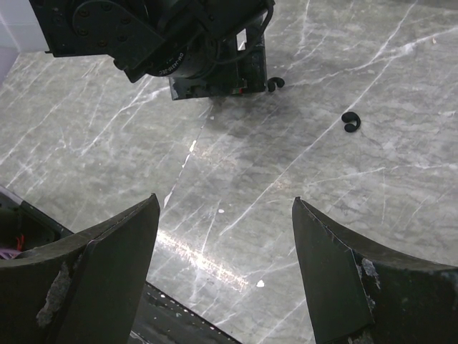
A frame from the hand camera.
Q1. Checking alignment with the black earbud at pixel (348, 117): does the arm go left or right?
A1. Right for the black earbud at pixel (348, 117).

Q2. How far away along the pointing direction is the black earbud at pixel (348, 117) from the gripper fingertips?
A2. 20.5cm forward.

